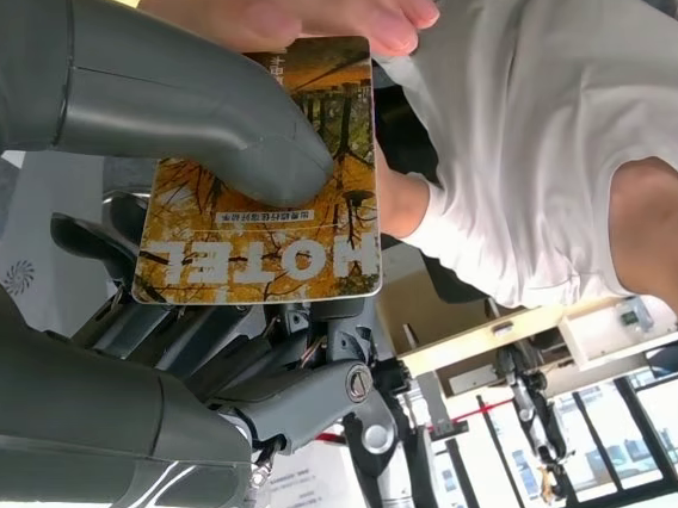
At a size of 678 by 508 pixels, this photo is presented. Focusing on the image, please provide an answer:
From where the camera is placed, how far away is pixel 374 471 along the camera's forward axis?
1.515 metres

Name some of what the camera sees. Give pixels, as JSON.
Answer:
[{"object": "HOTEL key card", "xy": [276, 215]}]

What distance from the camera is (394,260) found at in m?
3.004

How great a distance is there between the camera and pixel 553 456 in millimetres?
3300

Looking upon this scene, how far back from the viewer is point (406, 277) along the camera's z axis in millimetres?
2860
